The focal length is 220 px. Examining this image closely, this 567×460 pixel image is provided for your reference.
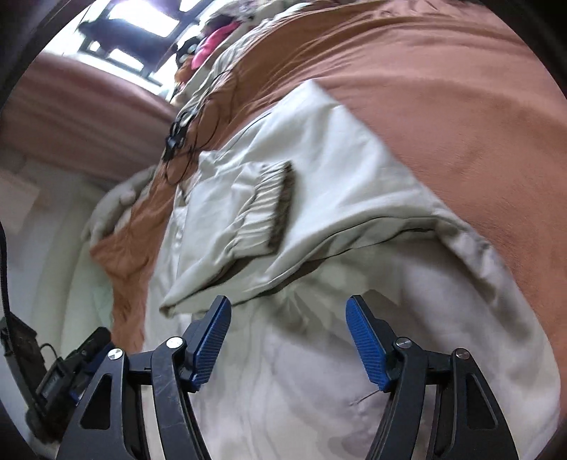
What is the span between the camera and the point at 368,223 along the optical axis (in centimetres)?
13.2

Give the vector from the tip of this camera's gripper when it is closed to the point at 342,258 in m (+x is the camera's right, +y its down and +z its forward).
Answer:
(0.039, -0.027, 0.024)

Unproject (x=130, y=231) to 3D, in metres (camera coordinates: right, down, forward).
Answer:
(-0.691, -0.061, 0.784)

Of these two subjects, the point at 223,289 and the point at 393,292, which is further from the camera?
the point at 223,289

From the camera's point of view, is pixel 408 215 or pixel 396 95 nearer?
pixel 408 215

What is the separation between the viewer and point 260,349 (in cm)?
16.8

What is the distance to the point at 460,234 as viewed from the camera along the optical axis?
0.315ft

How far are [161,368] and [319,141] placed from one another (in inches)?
8.96

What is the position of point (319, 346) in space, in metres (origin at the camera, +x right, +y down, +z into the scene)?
(0.022, 0.069, 0.134)

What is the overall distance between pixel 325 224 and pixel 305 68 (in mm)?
391

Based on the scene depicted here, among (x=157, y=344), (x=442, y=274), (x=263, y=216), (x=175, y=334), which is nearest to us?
(x=442, y=274)

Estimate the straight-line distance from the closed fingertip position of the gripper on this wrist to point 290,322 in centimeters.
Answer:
3.8

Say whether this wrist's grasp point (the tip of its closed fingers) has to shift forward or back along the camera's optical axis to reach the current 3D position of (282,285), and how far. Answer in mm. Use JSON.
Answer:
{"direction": "forward", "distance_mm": 51}

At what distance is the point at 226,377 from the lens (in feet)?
0.62

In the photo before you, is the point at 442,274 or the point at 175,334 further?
the point at 175,334

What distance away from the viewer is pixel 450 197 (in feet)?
0.38

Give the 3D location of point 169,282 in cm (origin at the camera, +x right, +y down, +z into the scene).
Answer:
(-26.7, 8.7, 44.4)

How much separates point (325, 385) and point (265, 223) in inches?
5.47

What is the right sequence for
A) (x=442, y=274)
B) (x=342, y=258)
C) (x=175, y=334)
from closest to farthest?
(x=442, y=274)
(x=342, y=258)
(x=175, y=334)

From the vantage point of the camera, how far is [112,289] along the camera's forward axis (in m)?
0.97

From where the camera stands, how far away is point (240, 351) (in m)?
0.19

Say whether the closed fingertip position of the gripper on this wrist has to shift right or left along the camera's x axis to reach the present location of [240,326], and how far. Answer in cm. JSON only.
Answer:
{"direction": "left", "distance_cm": 4.6}

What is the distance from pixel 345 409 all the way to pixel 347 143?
20.8cm

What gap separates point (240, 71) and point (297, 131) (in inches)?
16.08

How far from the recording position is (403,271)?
11.9 centimetres

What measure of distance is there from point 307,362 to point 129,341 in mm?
959

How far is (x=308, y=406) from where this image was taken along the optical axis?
11.7 centimetres
